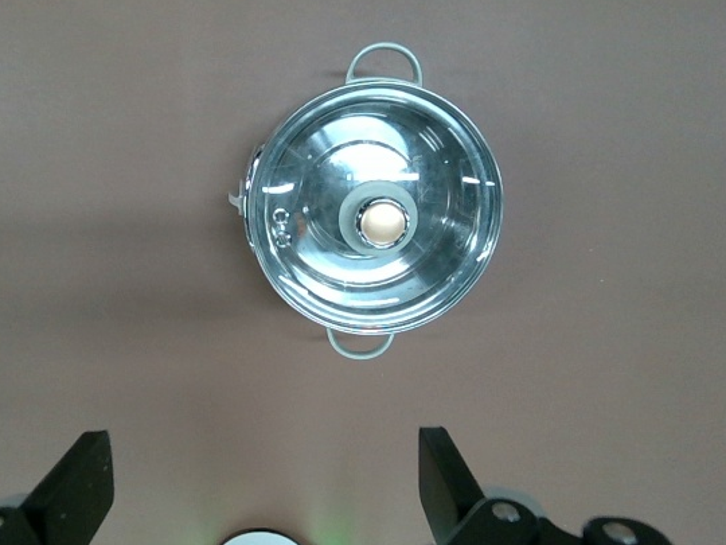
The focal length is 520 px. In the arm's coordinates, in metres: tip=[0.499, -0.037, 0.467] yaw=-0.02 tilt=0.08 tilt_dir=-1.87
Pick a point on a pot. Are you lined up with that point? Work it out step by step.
Pot: pixel (370, 199)
Going straight down, the gripper lands at: (294, 236)
Offset right in the picture ≈ 0.068 m
Offset up in the picture ≈ 0.043 m
Picture right, in the arm's axes = (cos(yaw), sin(yaw)) = (cos(-0.02), sin(-0.02)) = (1.000, -0.020)
Picture up, in the arm's axes = (-sin(yaw), cos(yaw)) = (0.020, 1.000)
Move = offset right × picture right + offset up × picture up = 0.068 × (1.000, -0.020) + 0.043 × (0.020, 1.000) = (0.069, 0.042) m
New position = tip + move = (0.499, -0.037) + (0.069, 0.042) = (0.568, 0.005) m
Length of the move = √(0.069² + 0.042²) = 0.081 m
Lined up (within 0.02 m)? 0.081 ≥ 0.02, so no
